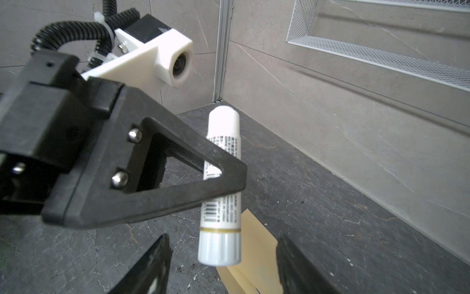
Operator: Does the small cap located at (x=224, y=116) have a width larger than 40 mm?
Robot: No
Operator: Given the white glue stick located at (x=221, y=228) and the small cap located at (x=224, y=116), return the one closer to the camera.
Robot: white glue stick
